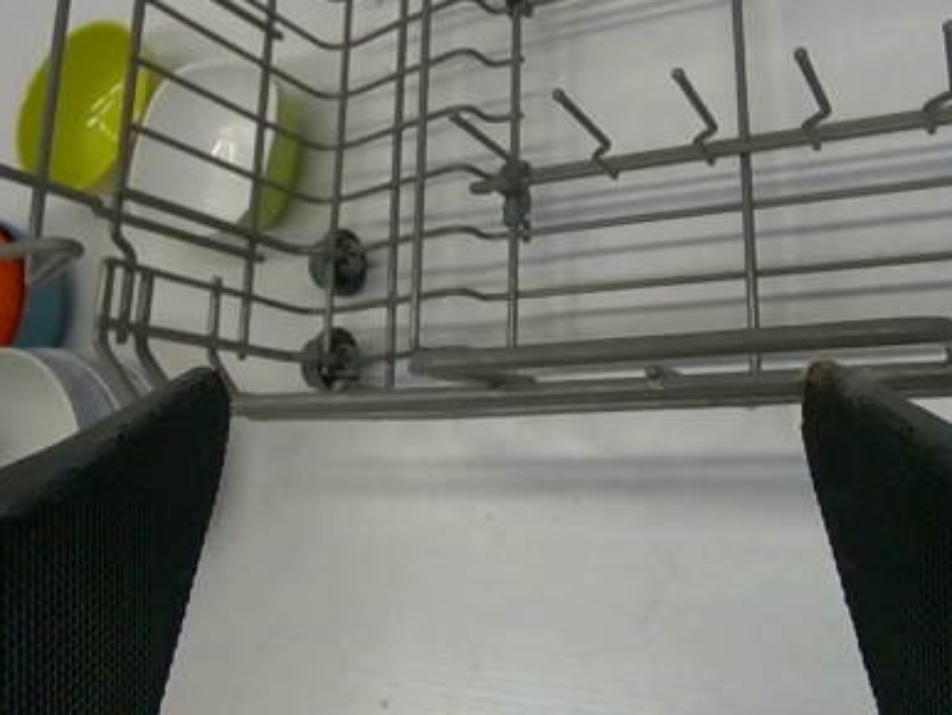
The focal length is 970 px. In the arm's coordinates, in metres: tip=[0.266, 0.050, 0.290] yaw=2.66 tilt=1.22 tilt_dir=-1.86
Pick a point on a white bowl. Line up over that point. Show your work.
White bowl: at (20, 400)
Where the gripper would land: (842, 471)
Error right in the picture ≈ -0.368 m
Error up in the picture ≈ 0.040 m
Picture right, in the arm's axes = (cos(yaw), sin(yaw)) = (cos(2.66), sin(2.66)) = (-0.886, 0.463)
Picture up, in the arm's axes = (-sin(yaw), cos(yaw)) = (-0.463, -0.886)
Move = error right * picture right + error up * picture up = -0.368 * (-0.886, 0.463) + 0.040 * (-0.463, -0.886) = (0.308, -0.206) m
New position = tip + move = (0.266, 0.050) + (0.308, -0.206) = (0.574, -0.156) m
Distance to move = sqrt(0.308^2 + (-0.206)^2) = 0.371 m
Lined up to begin with (within 0.02 m)? 0.371 >= 0.02, so no
